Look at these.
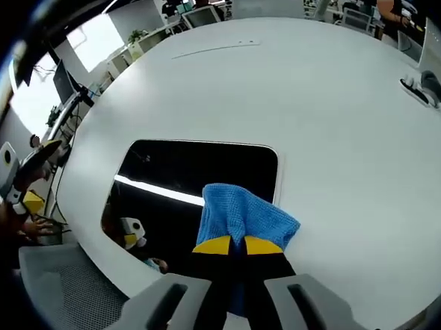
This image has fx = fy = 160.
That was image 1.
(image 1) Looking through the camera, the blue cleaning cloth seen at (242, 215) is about eleven centimetres away.
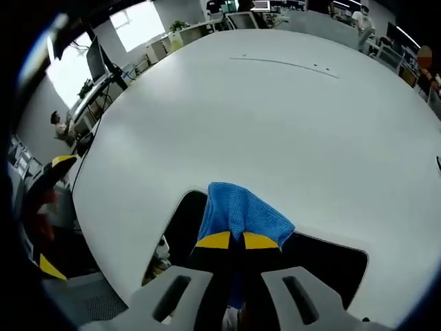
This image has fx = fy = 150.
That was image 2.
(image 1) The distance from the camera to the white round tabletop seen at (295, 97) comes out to twenty centimetres.
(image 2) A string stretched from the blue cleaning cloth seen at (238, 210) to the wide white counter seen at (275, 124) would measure thirteen centimetres.
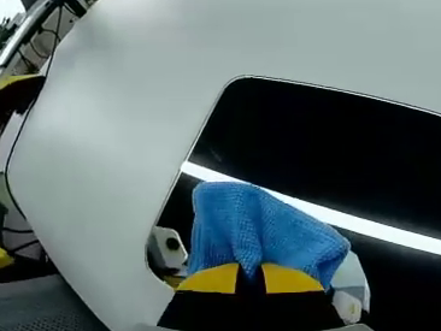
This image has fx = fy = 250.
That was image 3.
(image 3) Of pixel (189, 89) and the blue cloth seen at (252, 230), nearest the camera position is the blue cloth seen at (252, 230).
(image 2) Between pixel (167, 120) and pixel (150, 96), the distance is seventeen centimetres.
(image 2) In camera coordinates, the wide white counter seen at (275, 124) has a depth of nineteen centimetres.
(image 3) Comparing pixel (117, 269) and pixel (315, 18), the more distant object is pixel (315, 18).
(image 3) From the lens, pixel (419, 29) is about fifteen centimetres away.
